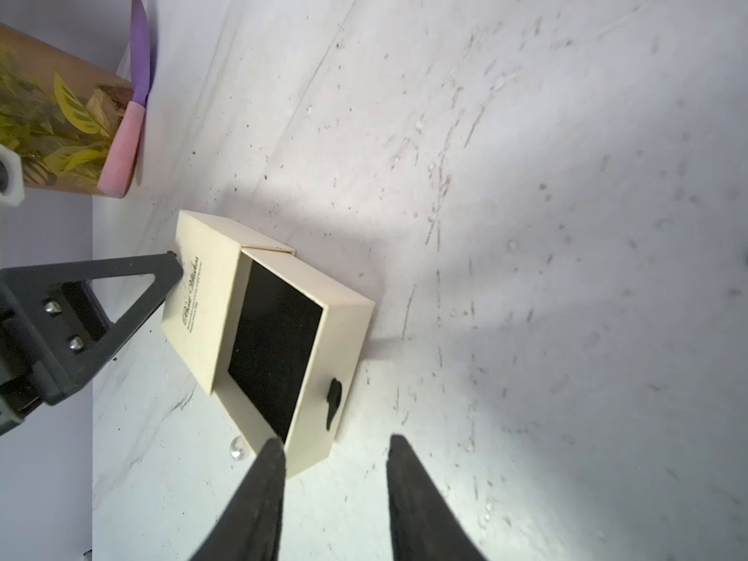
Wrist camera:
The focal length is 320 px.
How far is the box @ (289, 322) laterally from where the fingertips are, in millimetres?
21 mm left

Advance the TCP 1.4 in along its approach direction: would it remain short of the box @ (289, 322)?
yep

